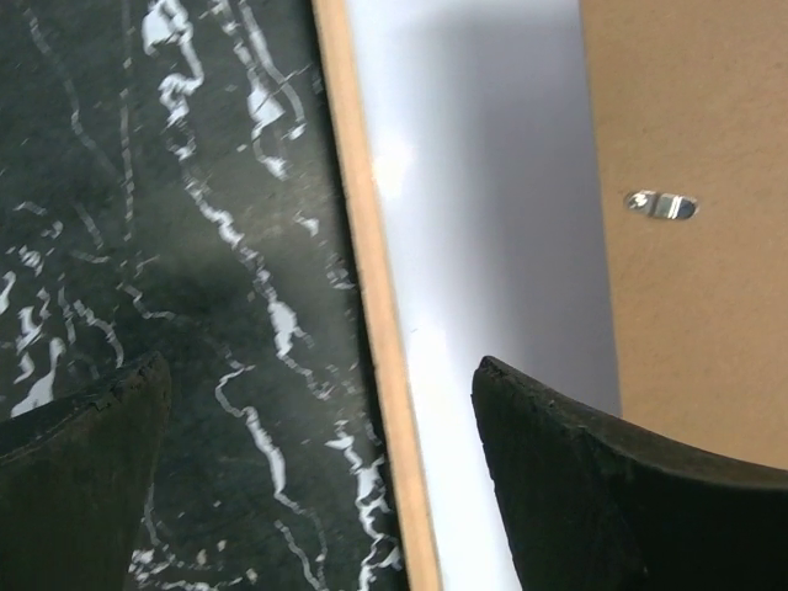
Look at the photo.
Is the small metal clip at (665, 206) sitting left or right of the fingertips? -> Right.
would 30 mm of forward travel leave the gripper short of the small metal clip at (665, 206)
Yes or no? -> Yes.
